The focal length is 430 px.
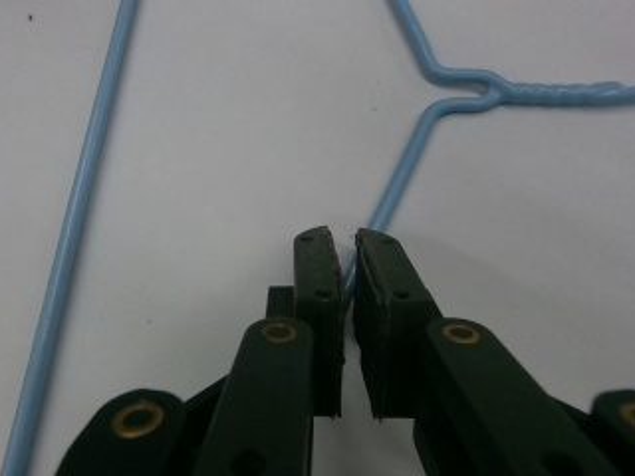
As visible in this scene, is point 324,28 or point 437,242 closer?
point 437,242

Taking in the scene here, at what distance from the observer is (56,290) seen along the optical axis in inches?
4.41

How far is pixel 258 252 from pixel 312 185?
2.4 cm

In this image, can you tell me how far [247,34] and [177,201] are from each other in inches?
2.30

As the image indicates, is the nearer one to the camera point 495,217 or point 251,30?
point 495,217

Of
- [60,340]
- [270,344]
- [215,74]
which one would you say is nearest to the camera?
[270,344]

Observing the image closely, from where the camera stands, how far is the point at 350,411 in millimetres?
96

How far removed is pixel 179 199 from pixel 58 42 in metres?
0.072

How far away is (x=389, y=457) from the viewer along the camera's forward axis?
10.1cm

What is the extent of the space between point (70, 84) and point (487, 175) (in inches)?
5.04

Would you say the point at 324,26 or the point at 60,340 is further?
the point at 324,26

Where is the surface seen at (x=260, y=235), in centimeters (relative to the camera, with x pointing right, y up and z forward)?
(-1.5, 0.1, 11.6)

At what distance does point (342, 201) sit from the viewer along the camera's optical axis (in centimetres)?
11.8

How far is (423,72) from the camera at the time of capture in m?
0.128

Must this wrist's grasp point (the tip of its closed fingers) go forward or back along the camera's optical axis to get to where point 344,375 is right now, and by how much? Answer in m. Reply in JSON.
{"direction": "back", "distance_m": 0.021}

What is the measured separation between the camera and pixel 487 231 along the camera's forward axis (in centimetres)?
11.4

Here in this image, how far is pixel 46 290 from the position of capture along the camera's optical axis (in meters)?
0.113

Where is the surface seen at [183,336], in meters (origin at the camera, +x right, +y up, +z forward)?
(-0.034, -0.025, 0.109)

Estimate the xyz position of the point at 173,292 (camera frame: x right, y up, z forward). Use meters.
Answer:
(-0.038, -0.014, 0.112)

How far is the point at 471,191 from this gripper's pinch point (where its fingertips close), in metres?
0.041

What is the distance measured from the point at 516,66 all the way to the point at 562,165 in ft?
0.108

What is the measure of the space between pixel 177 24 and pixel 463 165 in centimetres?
9.9

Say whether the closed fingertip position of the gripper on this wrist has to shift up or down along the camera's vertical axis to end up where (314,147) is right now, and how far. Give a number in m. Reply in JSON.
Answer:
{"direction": "up", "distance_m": 0.032}

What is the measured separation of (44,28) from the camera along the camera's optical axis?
0.138 m

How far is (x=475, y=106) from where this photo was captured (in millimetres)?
123

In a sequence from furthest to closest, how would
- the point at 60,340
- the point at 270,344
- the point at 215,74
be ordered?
the point at 215,74 > the point at 60,340 > the point at 270,344

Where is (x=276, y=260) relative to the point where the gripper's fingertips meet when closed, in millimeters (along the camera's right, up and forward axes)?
(-16, 0, 1)
